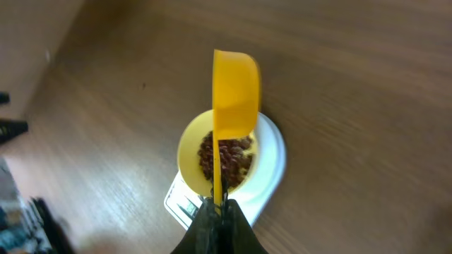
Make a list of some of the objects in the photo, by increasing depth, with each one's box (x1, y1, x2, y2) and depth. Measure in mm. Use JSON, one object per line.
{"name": "brown beans", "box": [198, 131, 253, 187], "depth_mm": 328}
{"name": "yellow bowl", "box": [177, 110, 258, 197], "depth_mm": 344}
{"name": "white kitchen scale", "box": [164, 113, 286, 230], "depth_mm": 390}

